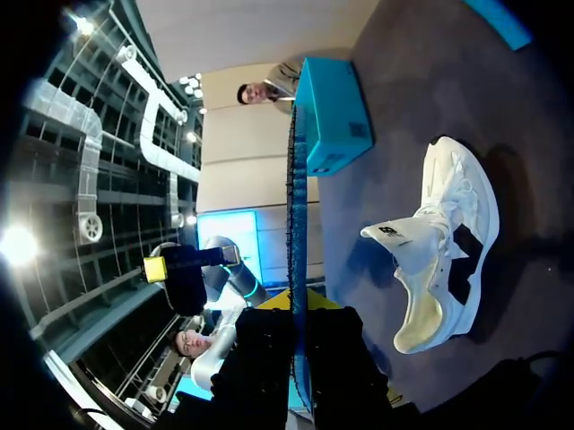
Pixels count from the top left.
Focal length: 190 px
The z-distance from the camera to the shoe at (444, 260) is 0.15 m.
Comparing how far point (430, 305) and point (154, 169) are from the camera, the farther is point (154, 169).
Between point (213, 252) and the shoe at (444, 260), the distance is 0.31 m.
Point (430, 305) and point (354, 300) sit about 0.45 m from each other.
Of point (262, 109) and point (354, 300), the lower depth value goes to point (354, 300).
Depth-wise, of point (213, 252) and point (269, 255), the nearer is point (213, 252).
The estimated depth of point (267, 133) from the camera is 2.20 m.
